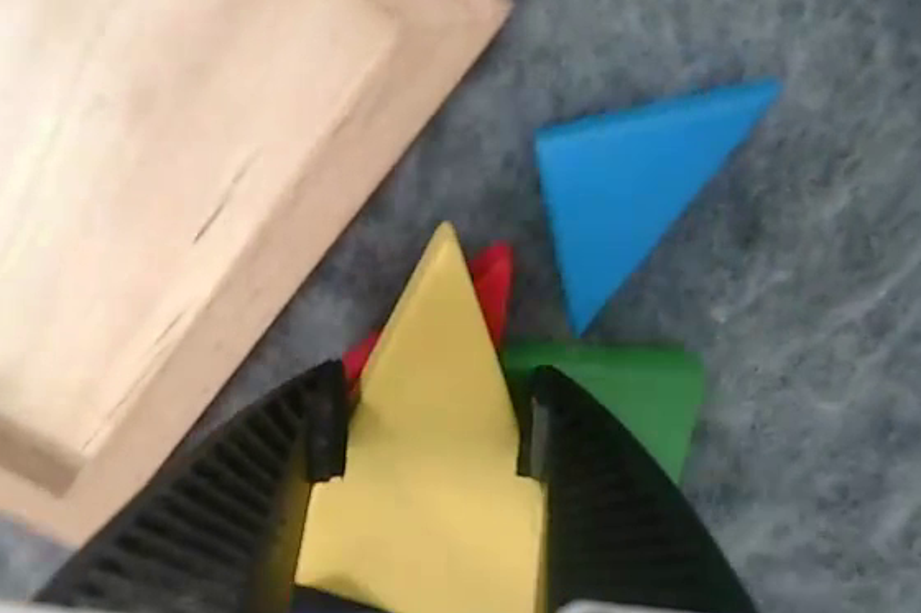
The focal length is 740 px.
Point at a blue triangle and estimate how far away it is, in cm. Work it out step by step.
Pixel: (622, 173)
Edges: (574, 121), (681, 211)
Span in pixels = sqrt((681 - 574)^2 + (211 - 121)^2) = 140 px
True span: about 2.2 cm
Depth = focal length * true span / span in pixels = 740 * 2.2 / 140 = 11.6 cm
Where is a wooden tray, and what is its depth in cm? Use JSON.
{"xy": [143, 87], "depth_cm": 11.2}
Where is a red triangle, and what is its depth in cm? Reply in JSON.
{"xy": [490, 268], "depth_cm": 11.9}
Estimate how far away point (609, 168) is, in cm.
11.1
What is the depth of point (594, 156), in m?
0.110
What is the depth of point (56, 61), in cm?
11.0
